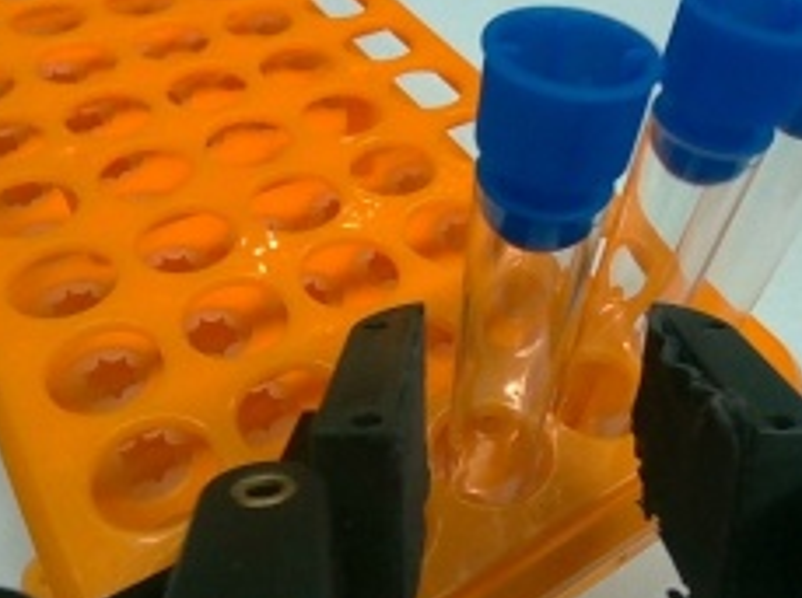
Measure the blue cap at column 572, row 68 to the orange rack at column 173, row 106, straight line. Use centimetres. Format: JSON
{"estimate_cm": 13.0}
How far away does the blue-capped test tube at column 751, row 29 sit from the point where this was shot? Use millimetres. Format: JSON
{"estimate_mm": 74}
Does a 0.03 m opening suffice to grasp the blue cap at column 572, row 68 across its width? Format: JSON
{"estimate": true}
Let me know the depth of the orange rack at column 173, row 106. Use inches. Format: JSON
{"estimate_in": 6.6}
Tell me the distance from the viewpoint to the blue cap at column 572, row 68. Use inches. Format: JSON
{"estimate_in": 2.6}
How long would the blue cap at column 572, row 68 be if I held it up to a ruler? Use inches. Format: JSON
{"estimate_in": 0.9}
